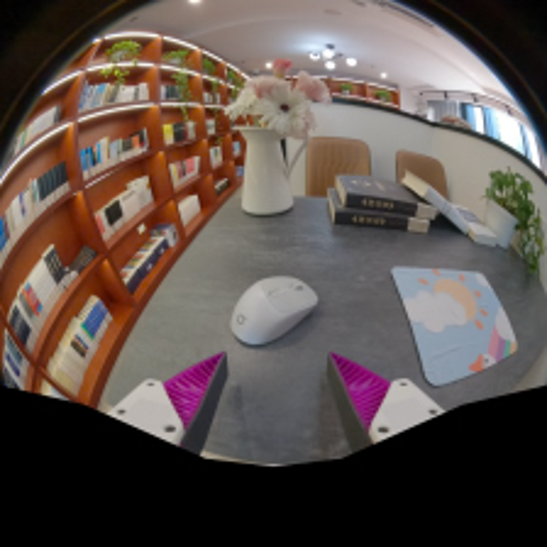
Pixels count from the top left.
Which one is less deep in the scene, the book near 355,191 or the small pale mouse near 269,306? the small pale mouse
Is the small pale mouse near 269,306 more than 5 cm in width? yes
